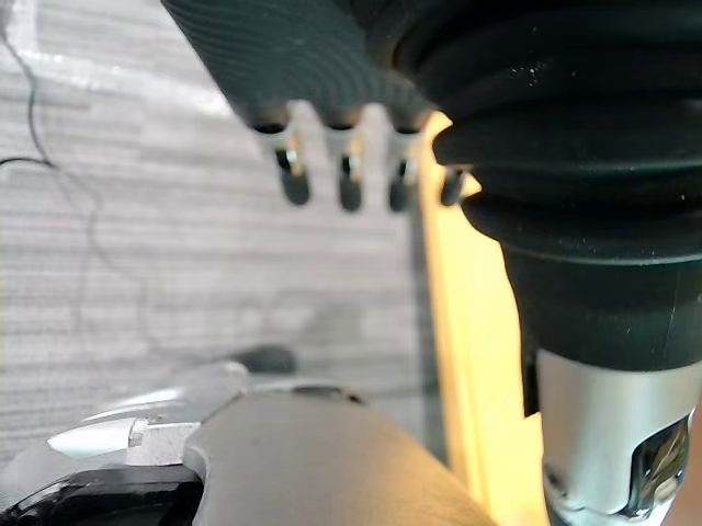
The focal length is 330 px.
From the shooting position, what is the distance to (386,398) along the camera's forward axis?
598mm

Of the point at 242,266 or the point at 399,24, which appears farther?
the point at 242,266

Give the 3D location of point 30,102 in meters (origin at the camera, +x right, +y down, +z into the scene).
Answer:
(-0.538, -0.278, 0.535)

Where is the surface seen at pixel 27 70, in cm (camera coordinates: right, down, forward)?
(-55.5, -33.8, 54.5)

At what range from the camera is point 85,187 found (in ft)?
1.743

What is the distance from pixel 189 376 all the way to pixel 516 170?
1.847 feet

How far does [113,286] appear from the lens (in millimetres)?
510

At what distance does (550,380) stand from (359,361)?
0.540m

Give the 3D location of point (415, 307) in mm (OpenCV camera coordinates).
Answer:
(109, 69, 662)

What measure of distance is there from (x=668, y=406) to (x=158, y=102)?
30.19 inches

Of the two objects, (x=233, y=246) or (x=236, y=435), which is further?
(x=233, y=246)

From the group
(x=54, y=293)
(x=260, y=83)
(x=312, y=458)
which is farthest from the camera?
(x=54, y=293)

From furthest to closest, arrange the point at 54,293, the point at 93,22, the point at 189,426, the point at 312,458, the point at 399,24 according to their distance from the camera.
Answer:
the point at 93,22
the point at 54,293
the point at 189,426
the point at 312,458
the point at 399,24

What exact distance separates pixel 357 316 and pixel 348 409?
47.8 centimetres

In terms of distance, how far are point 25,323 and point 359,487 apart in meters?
0.592

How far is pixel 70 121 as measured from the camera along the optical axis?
21.63 inches

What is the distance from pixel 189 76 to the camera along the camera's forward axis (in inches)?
25.16

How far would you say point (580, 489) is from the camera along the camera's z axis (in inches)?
3.01

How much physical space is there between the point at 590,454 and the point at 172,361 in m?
0.559

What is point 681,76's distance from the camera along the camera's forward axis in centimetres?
4.6

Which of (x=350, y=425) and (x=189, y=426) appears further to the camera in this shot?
(x=189, y=426)

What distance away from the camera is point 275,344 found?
56.1 cm

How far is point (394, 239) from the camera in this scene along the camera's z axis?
687mm
